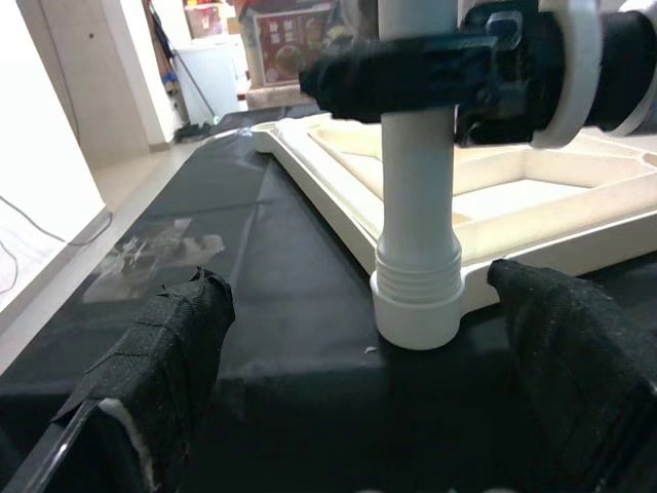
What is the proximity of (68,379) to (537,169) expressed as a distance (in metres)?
0.471

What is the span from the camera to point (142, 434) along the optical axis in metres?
0.063

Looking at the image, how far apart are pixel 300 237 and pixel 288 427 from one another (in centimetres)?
19.6

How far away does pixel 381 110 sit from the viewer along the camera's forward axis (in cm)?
17.1

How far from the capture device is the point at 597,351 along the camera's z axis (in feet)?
0.216

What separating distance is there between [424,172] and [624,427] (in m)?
0.151

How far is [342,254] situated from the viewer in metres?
0.366

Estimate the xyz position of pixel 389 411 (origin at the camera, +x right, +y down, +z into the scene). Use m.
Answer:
(0.034, 0.093, 0.236)

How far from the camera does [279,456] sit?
25.0 cm

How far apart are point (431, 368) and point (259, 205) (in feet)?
1.015

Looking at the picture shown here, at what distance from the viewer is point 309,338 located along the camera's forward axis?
10.77 inches

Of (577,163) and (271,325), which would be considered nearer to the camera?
(271,325)

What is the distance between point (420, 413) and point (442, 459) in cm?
3.5

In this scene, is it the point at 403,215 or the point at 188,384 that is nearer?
the point at 188,384

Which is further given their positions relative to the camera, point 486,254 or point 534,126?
point 486,254

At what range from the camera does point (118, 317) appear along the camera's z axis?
1.047ft

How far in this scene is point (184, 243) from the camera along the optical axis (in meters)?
0.421

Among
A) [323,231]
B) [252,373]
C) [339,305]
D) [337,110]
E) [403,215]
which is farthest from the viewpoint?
[323,231]

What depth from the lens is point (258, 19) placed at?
4.094 ft

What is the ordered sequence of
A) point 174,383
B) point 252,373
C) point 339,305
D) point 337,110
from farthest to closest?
point 339,305 → point 252,373 → point 337,110 → point 174,383

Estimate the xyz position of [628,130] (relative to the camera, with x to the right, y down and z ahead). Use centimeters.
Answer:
(14.0, -5.4, 19.4)

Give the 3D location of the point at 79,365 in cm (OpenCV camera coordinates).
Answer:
(-16.5, 7.9, 27.5)

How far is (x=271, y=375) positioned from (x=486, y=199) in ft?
0.987
